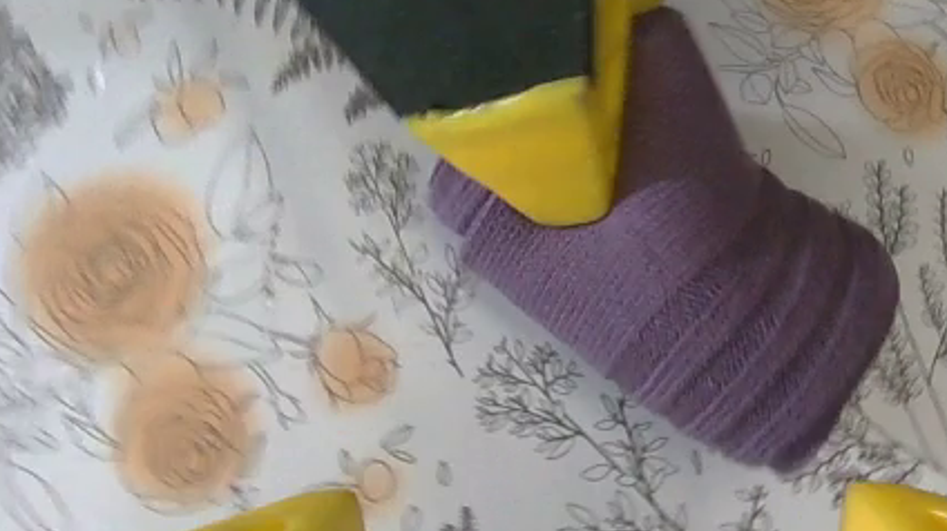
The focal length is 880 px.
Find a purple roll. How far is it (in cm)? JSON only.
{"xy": [722, 291], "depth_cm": 15.6}
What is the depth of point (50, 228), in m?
0.20
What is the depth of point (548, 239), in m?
0.17
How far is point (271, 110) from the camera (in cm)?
21.0
